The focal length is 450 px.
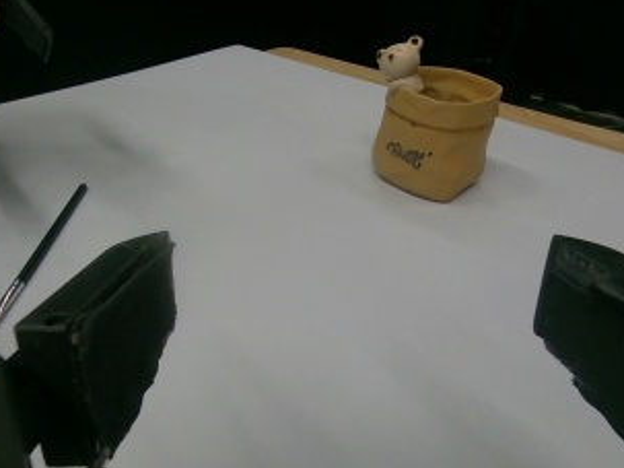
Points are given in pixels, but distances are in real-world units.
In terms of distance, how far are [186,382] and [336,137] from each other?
0.281 metres

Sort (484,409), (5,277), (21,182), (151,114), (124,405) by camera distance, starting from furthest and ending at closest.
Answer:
(151,114)
(21,182)
(5,277)
(484,409)
(124,405)

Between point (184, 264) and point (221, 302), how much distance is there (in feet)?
0.141

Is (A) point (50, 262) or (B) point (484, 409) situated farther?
(A) point (50, 262)

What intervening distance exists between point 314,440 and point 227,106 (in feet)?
1.277

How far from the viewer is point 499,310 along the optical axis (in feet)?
0.806

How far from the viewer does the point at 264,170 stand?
0.377 metres

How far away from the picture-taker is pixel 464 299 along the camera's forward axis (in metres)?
0.253

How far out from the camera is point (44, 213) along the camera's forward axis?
330 millimetres

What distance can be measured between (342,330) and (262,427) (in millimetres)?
66

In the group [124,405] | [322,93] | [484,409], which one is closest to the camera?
[124,405]

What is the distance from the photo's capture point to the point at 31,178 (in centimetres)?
37.2

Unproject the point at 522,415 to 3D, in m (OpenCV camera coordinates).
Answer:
(0.093, 0.080, 0.196)

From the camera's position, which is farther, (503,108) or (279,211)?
(503,108)

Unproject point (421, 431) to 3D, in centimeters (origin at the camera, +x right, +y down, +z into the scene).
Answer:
(4.7, 8.5, 19.2)

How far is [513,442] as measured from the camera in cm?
18.7

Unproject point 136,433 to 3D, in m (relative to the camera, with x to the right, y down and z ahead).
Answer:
(-0.077, 0.088, 0.194)

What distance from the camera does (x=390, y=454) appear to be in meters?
0.184

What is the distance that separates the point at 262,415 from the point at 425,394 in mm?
75

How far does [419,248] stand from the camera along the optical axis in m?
0.290

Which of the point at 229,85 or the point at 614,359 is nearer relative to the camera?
the point at 614,359

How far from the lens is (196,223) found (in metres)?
0.318

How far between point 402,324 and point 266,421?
0.288 feet
